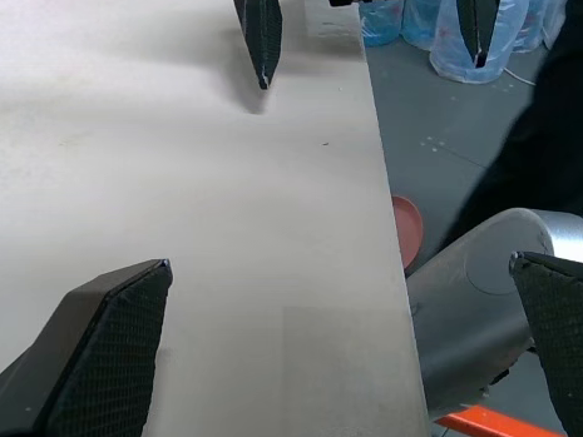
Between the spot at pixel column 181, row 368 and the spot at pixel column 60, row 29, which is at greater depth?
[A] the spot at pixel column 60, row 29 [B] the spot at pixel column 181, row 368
A
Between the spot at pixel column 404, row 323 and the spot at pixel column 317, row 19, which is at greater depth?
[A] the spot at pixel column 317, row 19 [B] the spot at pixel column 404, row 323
A
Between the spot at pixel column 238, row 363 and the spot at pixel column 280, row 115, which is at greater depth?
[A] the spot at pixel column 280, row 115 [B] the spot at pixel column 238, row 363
A
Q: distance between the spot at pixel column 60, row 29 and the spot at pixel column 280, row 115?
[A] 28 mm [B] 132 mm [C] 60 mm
B
